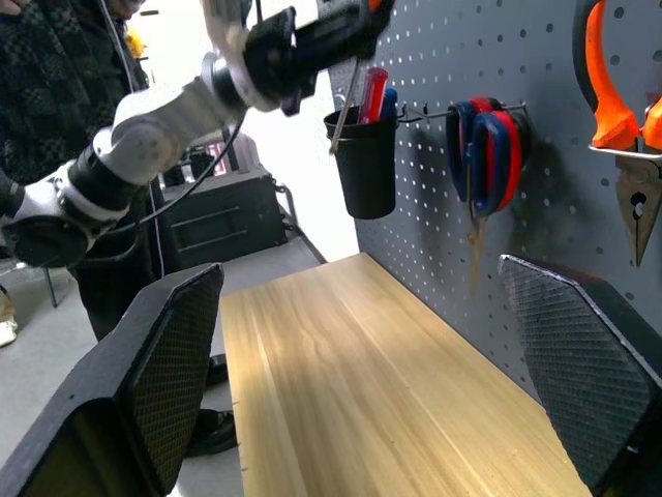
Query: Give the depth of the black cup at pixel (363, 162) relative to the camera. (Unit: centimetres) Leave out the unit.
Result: 42.6
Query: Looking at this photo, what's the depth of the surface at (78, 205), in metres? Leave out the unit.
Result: 0.355
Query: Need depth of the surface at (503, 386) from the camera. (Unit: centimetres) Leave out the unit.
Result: 40.9
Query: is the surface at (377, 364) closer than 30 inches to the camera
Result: Yes
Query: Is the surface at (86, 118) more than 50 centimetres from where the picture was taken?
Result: Yes
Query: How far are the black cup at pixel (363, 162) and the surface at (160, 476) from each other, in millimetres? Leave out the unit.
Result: 388
